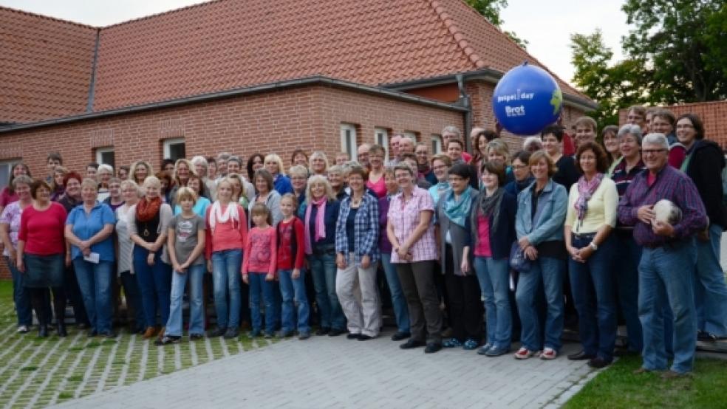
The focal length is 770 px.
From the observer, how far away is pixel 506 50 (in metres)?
22.1

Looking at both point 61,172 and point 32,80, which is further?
point 32,80

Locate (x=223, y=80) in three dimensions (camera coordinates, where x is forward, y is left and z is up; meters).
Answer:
(20.95, 3.81, 3.39)

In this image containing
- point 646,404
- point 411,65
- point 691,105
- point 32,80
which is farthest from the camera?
point 691,105

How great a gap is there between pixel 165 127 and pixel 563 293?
33.9ft

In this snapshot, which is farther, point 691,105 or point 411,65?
point 691,105

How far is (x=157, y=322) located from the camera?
10062 mm

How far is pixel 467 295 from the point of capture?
7.93 metres

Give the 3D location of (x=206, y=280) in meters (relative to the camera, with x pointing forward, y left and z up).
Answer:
(9.82, 2.00, -0.97)

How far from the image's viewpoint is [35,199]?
394 inches

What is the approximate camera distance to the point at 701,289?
23.2 feet

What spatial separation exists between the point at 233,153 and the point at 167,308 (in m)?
5.46

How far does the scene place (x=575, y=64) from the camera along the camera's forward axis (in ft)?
171

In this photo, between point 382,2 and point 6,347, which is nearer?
point 6,347

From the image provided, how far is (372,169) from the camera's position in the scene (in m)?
9.08

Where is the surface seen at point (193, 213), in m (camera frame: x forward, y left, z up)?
(9.37, 2.06, -0.11)

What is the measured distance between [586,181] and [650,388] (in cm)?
195

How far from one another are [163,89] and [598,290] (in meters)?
17.6

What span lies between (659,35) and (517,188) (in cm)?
4554

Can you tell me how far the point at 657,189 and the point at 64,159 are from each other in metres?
14.3

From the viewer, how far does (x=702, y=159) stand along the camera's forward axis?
265 inches

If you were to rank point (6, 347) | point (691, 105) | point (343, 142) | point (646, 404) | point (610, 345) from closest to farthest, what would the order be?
point (646, 404), point (610, 345), point (6, 347), point (343, 142), point (691, 105)

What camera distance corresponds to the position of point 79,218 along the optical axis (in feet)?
32.4
